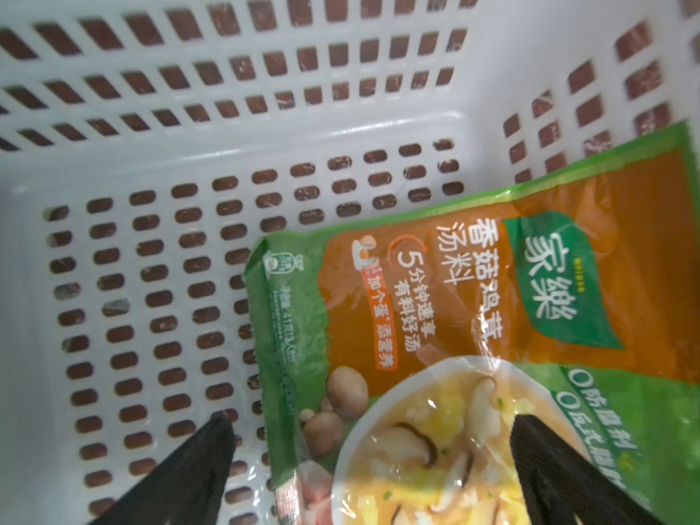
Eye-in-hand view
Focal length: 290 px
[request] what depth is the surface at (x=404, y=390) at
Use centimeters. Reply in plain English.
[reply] 10.1 cm from the camera.
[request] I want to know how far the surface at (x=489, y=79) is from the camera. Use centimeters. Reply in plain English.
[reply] Depth: 10.8 cm.
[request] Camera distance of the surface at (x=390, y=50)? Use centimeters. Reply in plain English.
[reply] Around 9.7 cm.
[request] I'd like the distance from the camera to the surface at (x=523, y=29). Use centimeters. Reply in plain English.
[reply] Somewhere near 9.2 cm.
